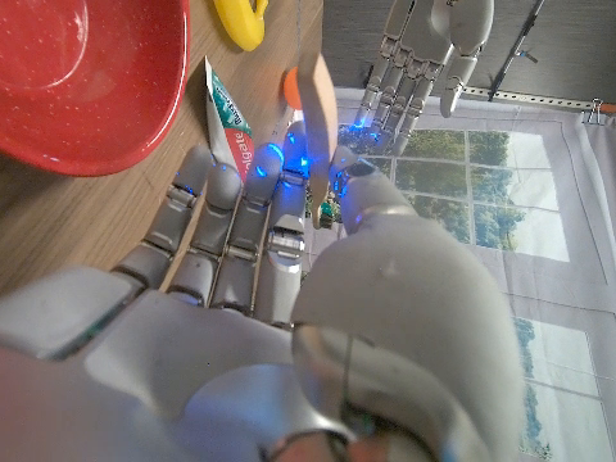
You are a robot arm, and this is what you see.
Q1. What's the distance to point <262, 139> from the camera position?
a) 11.3 cm
b) 52.7 cm
c) 24.4 cm
d) 113.8 cm
A1. b

Q2. What's the distance to point <276, 75> from the camera position?
a) 79.1 cm
b) 35.3 cm
c) 52.9 cm
A2. c

Q3. What's the distance to point <576, 44> from the camera position?
a) 110.3 cm
b) 171.2 cm
A3. b

Q4. What's the distance to point <22, 51> from the camera position?
a) 14.3 cm
b) 26.7 cm
A4. a

Q5. What's the distance to point <519, 298> from the camera position?
a) 173.0 cm
b) 107.7 cm
c) 67.0 cm
d) 278.0 cm
A5. c

Q6. What's the distance to point <14, 143> from the camera position?
a) 10.6 cm
b) 20.9 cm
A6. a

Q7. how far away is point <457, 114> from the camera in this shot
a) 98.4 cm
b) 53.4 cm
c) 28.9 cm
d) 181.5 cm
A7. a

